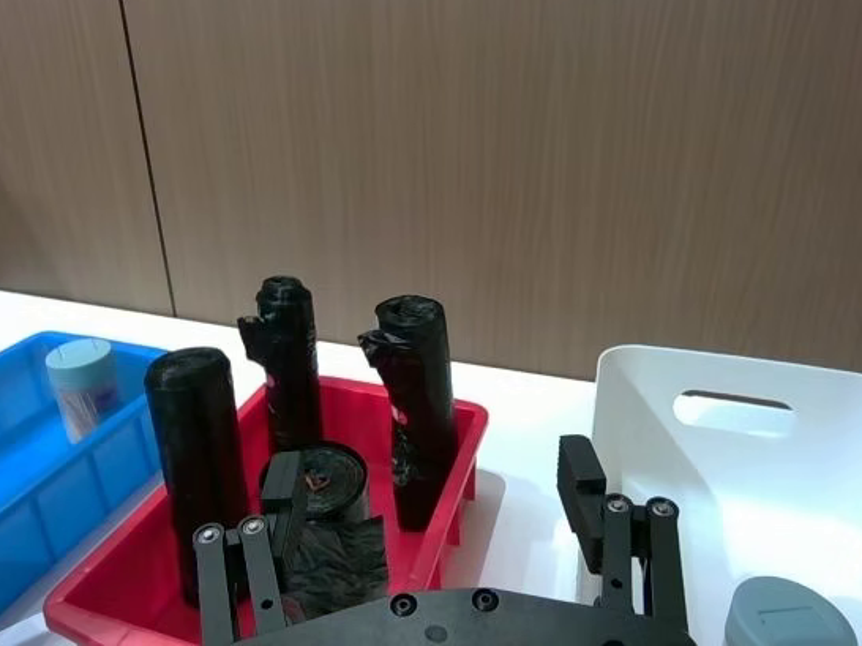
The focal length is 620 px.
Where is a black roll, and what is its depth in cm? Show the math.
Position in the image: (190, 389)
Opposite edges: (164, 480), (242, 469)
Apparent size = √((242 − 164)² + (480 − 469)²) = 79 px
Actual size ≈ 4.2 cm
Depth = focal length × actual size / apparent size = 620 × 4.2 / 79 = 33.0 cm
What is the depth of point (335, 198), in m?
0.640
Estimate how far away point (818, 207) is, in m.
0.510
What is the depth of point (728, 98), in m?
0.501
